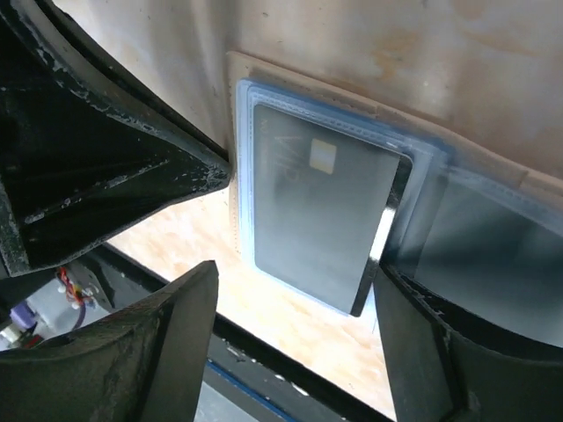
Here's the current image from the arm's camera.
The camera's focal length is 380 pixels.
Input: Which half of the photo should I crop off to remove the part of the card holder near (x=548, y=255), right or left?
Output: Right
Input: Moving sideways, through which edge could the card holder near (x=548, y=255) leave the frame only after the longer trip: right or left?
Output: Left
